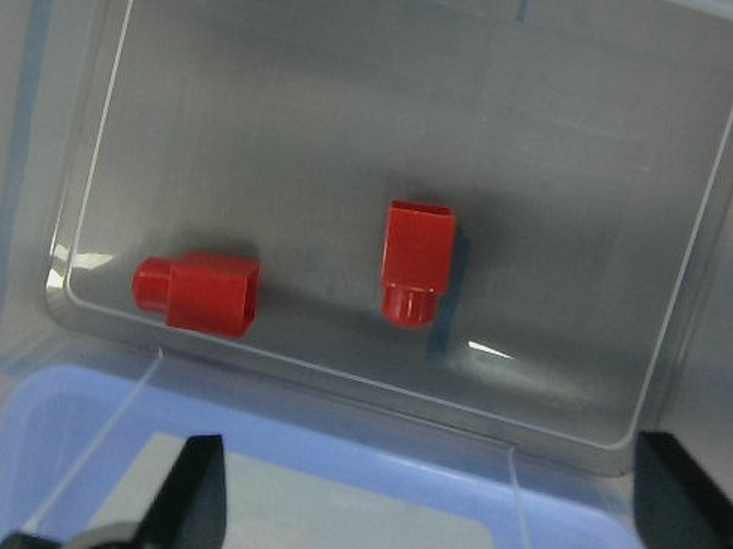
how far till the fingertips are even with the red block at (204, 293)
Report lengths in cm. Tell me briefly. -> 16.7 centimetres or so.
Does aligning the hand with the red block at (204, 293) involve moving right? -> nope
